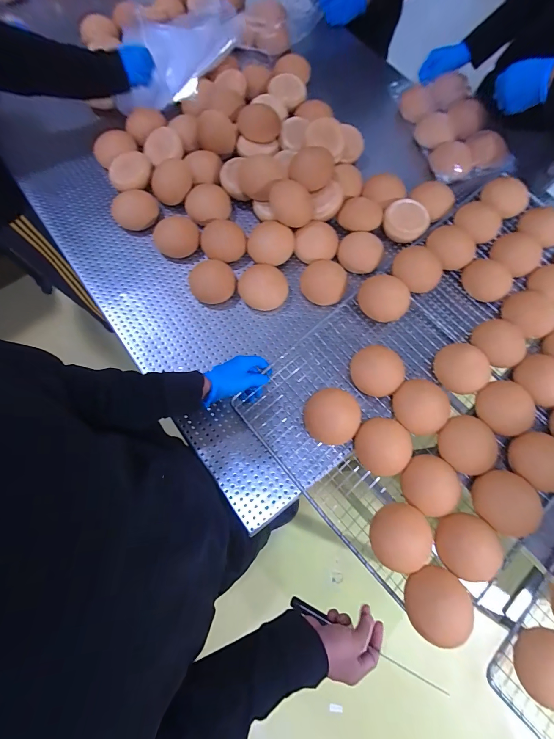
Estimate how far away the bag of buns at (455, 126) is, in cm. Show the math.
Endpoints: (417, 83), (469, 179)
Real size ≈ 28.8 cm
Apparent size = sqrt((469 - 417)^2 + (179 - 83)^2) = 109 px
Focal length ≈ 320 px
Depth = focal length * real size / apparent size = 320 * 28.8 / 109 = 84.6 cm
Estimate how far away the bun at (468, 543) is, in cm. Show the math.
Endpoints: (468, 514), (468, 581)
Real size ≈ 11.0 cm
Apparent size = 581 - 514 = 67 px
Depth = focal length * real size / apparent size = 320 * 11.0 / 67 = 52.5 cm
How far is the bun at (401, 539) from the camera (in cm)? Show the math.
Endpoints: (402, 502), (402, 574)
Real size ≈ 11.9 cm
Apparent size = 574 - 502 = 72 px
Depth = focal length * real size / apparent size = 320 * 11.9 / 72 = 52.9 cm
